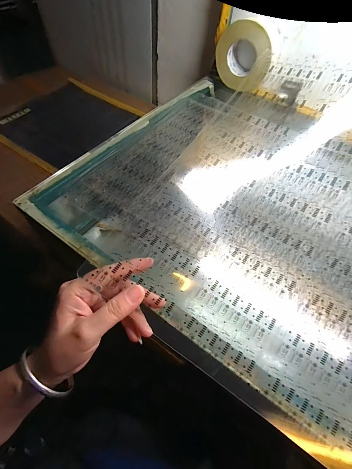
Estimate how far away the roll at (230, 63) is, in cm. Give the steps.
Endpoints: (244, 18), (244, 91)
Physical size: about 18.3 cm
Size in the image = 91 - 18 = 73 px
Focal length: about 230 px
Depth = focal length * physical size / size in the image = 230 * 18.3 / 73 = 57.7 cm
